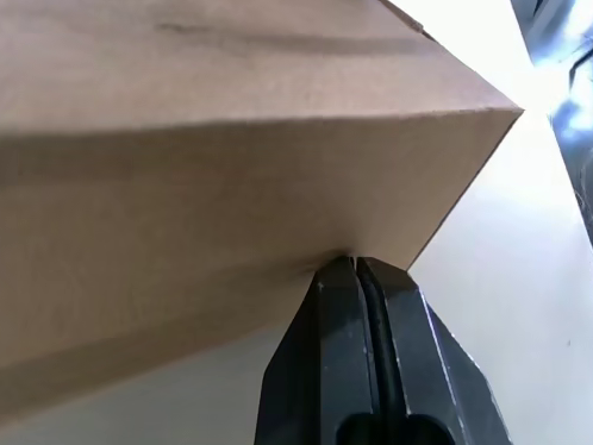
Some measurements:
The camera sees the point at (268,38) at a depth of 7.4 centimeters.
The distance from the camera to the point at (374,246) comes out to 10.1 centimeters.
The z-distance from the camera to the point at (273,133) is 5.9 centimeters.
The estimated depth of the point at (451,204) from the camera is 11.4 centimeters.
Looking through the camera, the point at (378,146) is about 7.3 centimeters away.
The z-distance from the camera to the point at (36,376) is 7.5 centimeters.
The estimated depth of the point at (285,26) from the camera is 8.0 centimeters.
